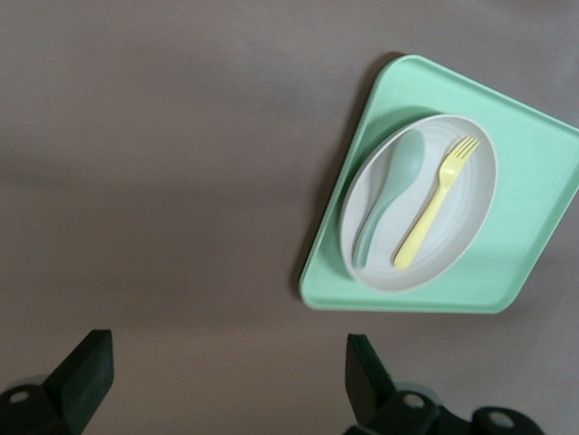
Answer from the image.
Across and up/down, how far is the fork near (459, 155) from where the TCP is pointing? Needs 22.4 cm to the right and 9.3 cm up to point at the fork.
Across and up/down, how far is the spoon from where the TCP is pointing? Needs 15.0 cm to the right and 8.7 cm up to point at the spoon.
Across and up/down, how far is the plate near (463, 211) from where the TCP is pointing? Needs 25.1 cm to the right and 3.1 cm up to point at the plate.
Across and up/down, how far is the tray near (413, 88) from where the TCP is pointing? Needs 16.0 cm to the right and 15.4 cm up to point at the tray near (413, 88).
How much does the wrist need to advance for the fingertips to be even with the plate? Roughly 29.4 cm.
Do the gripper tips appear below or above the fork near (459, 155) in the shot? The gripper tips appear below the fork near (459, 155) in the shot.
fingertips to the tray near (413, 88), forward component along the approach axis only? Something like 22.3 cm.
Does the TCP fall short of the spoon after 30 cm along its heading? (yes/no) No
